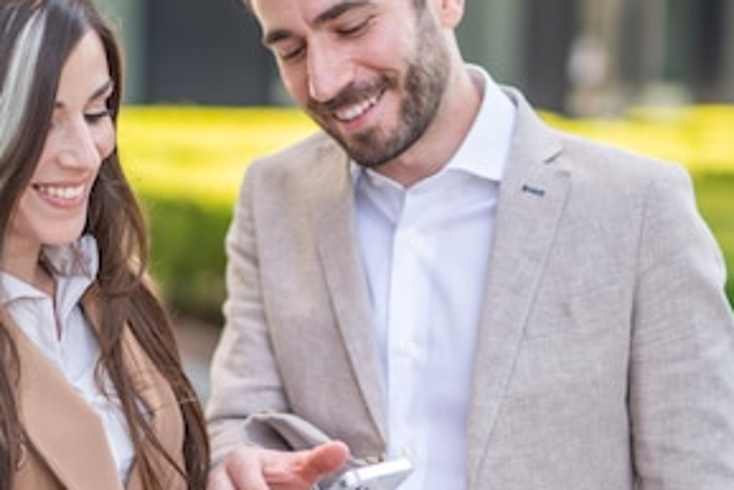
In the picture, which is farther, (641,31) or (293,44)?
(641,31)

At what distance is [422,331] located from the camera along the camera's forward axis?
2425 mm

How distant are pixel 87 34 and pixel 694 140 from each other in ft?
45.1

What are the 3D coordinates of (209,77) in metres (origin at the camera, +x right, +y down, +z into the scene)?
(-2.65, -2.82, 30.34)

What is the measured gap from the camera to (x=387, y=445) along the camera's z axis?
2.39 meters

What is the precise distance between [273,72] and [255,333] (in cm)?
2804

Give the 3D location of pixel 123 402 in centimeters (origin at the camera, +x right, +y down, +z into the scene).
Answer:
(-30, 19, 219)

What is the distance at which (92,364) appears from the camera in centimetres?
224

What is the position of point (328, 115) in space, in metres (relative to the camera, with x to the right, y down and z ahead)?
(-0.05, -0.17, 2.37)

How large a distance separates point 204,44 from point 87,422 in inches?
1124

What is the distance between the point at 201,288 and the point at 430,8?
26.1 ft

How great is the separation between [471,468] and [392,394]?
17cm

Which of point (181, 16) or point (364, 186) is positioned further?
point (181, 16)

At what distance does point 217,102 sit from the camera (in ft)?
99.8

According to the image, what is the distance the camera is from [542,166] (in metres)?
2.43

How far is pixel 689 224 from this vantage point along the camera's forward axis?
2.39 metres

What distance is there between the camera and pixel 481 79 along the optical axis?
2581mm

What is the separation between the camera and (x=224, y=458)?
2225 mm

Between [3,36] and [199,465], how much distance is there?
0.62 meters

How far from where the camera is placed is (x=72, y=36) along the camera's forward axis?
2.05 meters
